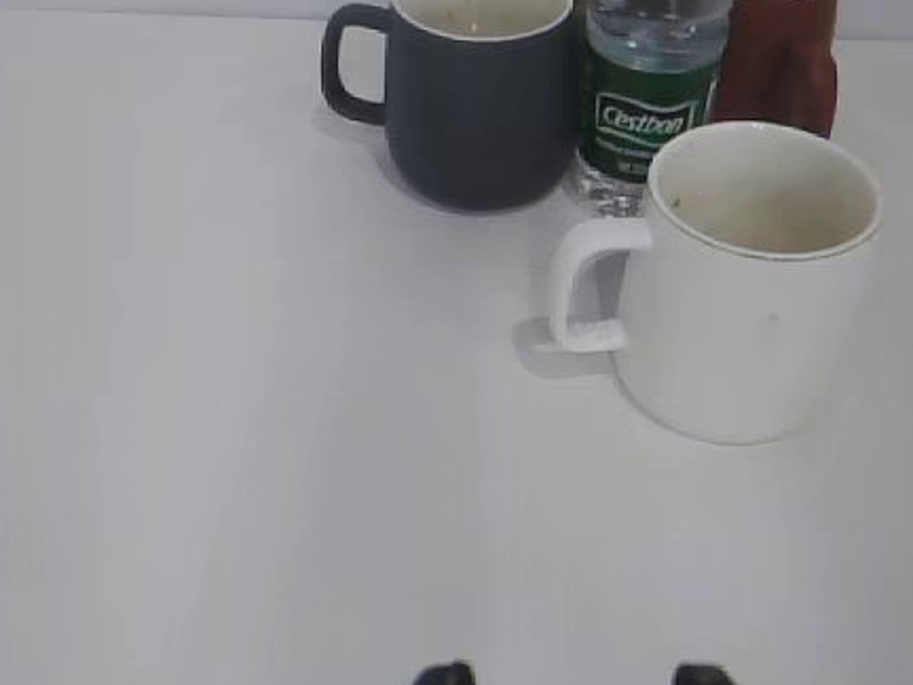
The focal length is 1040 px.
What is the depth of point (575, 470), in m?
0.38
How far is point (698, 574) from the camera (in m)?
0.35
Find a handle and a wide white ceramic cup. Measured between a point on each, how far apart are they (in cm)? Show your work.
Handle: at (349, 110), depth ≈ 49.6 cm
Wide white ceramic cup: at (730, 191), depth ≈ 40.3 cm
Difference in the image plane ≈ 17.5 cm
Depth difference = 49.6 - 40.3 = 9.3 cm
Straight-line distance = sqrt(difference in the image plane^2 + depth difference^2) = sqrt(17.5^2 + 9.3^2) = 19.8 cm
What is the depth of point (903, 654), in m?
0.33
